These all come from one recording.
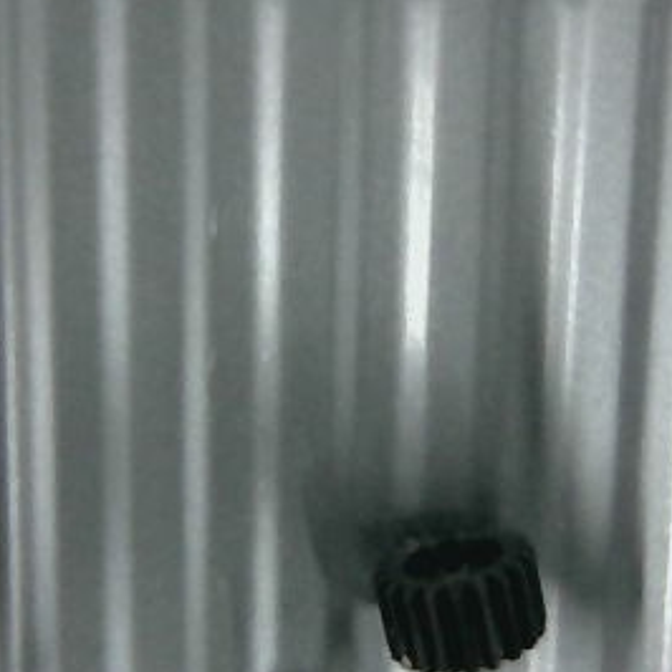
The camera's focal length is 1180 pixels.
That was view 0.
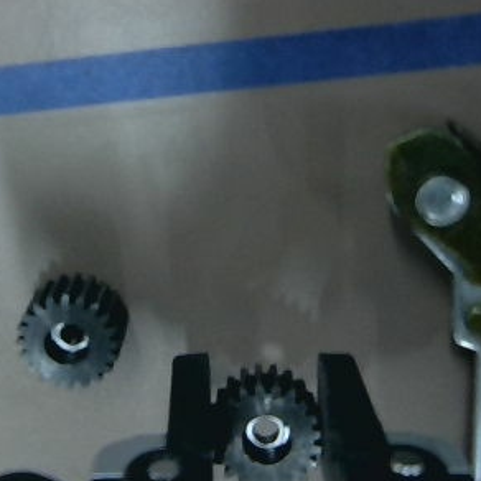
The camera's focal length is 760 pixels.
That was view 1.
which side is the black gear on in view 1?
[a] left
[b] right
[a] left
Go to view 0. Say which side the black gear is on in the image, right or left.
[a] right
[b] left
[a] right
